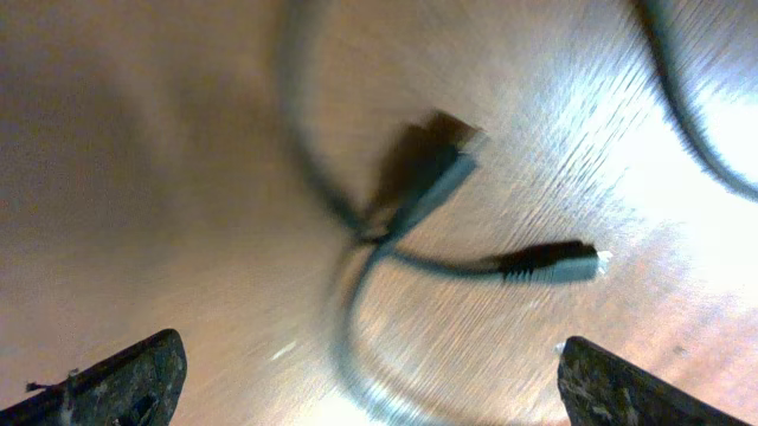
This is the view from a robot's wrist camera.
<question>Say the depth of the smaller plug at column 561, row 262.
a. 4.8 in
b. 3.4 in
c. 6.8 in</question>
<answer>c</answer>
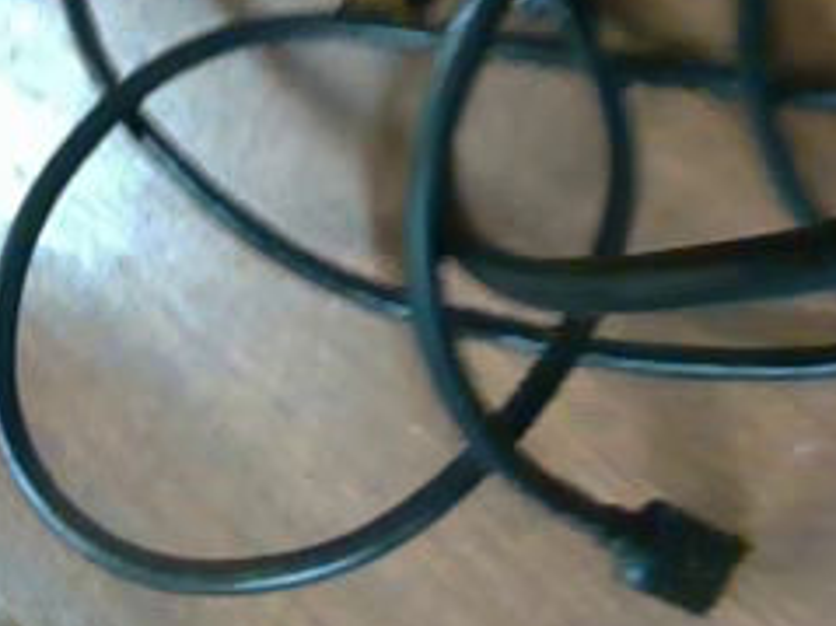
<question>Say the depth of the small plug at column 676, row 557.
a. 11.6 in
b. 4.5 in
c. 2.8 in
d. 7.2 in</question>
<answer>d</answer>
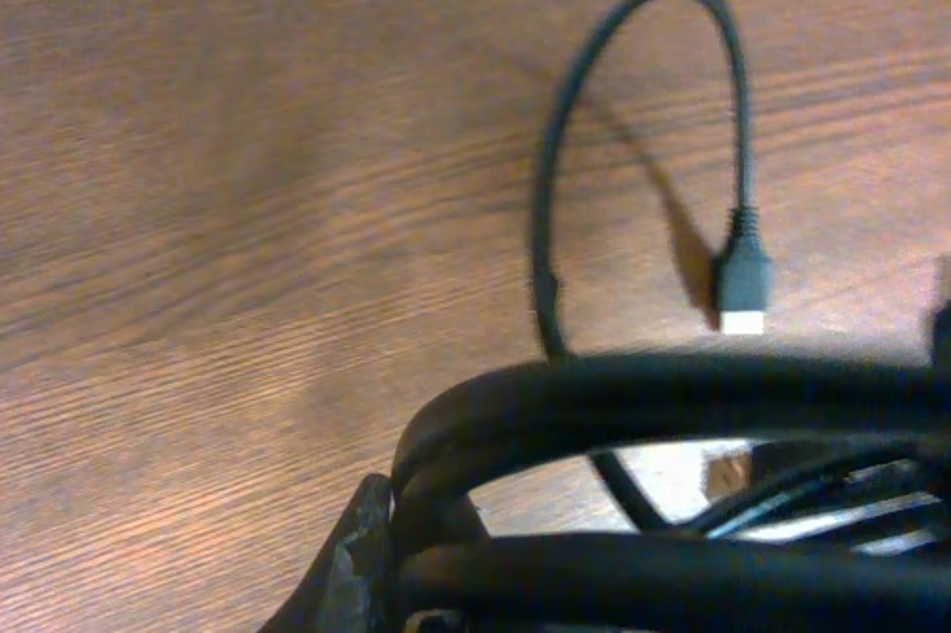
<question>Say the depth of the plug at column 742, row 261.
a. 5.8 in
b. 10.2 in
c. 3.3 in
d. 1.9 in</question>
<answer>b</answer>
